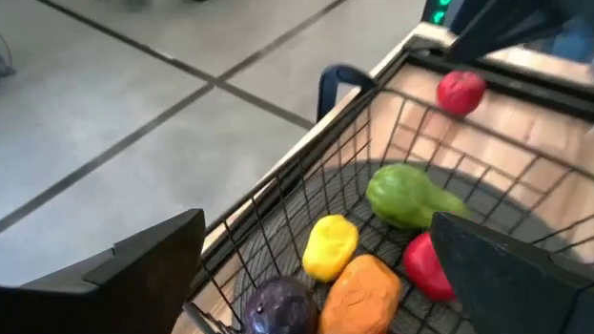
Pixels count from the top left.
The direct distance between point (x=229, y=26) and the green pepper located at (x=405, y=196) works out to two hundred sixty-two centimetres.
Point (x=547, y=123) and point (x=424, y=97) sit about eighteen centimetres from each other.
The depth of point (x=424, y=97) is fifty-two centimetres.
By my estimate, the green pepper located at (x=405, y=196) is thirty-one centimetres from the camera.
